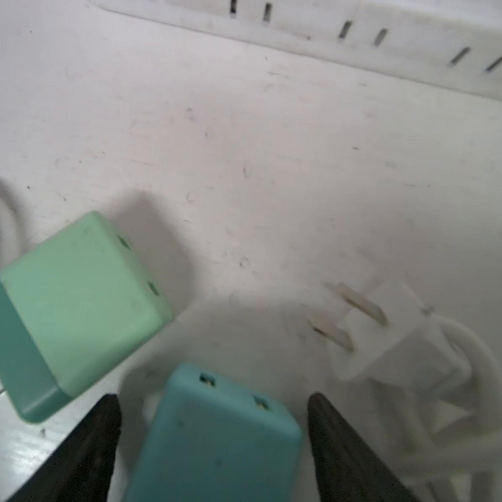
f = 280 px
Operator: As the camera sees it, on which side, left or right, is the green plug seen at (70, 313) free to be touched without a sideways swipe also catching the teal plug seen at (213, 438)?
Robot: left
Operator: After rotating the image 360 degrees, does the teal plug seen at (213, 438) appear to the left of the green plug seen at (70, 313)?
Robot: no
